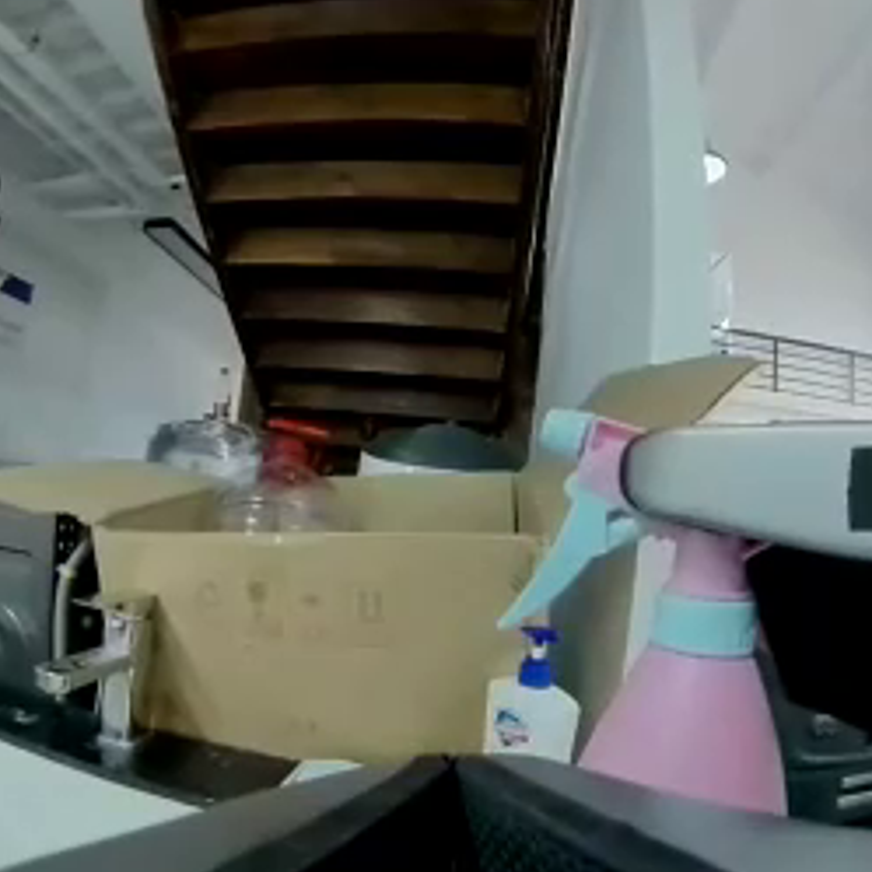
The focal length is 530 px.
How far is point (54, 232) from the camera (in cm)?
231.0
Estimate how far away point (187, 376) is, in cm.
349.5
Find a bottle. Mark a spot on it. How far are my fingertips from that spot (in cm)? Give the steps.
Where the fingertips would meet: at (479, 743), depth ≈ 11.0 cm
Bottle: at (527, 712), depth ≈ 44.0 cm
Forward = object depth − fingertip depth = 44.0 − 11.0 = 33.0 cm
Right of the fingertips ≈ 6.5 cm
Down from the fingertips ≈ 13.2 cm
Straight-line distance = √(forward² + right² + down²) = √(33.0² + 6.5² + 13.2²) = 36.1 cm
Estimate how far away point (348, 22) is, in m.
1.23
